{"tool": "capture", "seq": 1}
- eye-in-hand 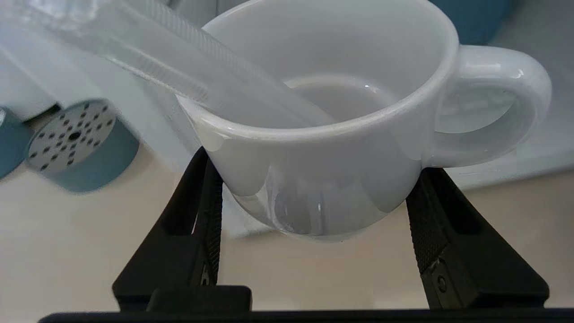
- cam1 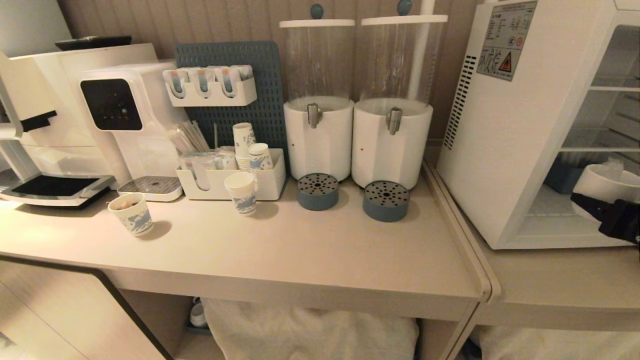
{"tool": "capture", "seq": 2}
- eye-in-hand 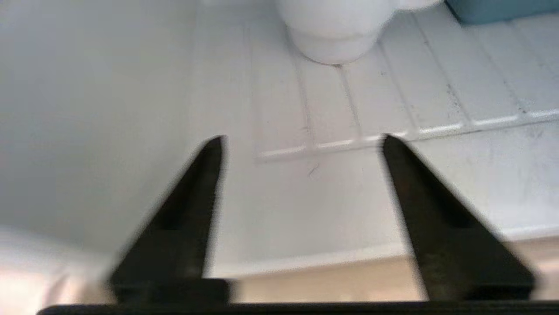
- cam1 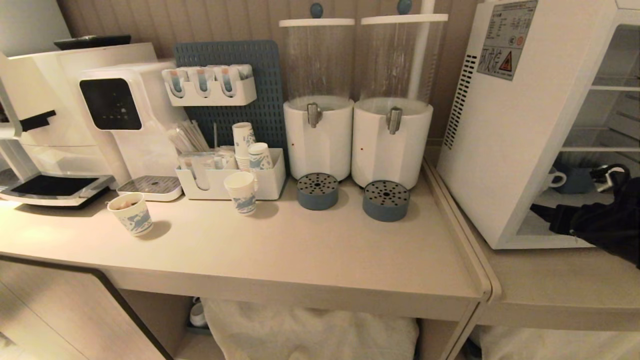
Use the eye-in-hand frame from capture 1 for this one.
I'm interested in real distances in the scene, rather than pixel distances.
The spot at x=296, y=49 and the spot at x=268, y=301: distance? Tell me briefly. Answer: Roughly 0.220 meters in a straight line.
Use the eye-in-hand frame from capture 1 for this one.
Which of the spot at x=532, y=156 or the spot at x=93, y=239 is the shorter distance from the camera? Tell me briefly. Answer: The spot at x=532, y=156, it seems.
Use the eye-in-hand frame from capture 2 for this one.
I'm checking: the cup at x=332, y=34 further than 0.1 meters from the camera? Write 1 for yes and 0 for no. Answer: 1
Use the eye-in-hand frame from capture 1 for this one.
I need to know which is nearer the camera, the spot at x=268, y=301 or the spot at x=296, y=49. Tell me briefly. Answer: The spot at x=296, y=49 is closer to the camera.
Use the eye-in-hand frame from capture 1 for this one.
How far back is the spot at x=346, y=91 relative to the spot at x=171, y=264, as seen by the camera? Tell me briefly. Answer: Around 0.056 meters, I think.
